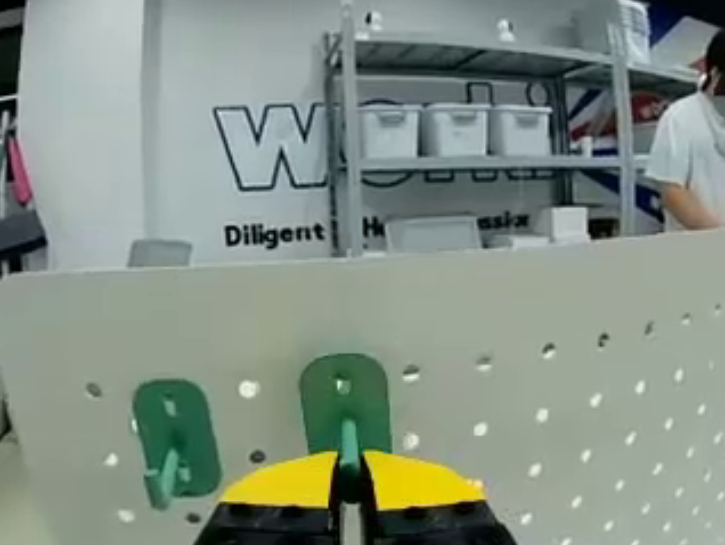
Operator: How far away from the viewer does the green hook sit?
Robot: Roughly 5.0 in.
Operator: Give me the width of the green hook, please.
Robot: 0.9 in wide.
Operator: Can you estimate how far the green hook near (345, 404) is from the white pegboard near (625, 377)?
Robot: About 4.8 in.
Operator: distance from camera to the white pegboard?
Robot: Its depth is about 6.5 in.
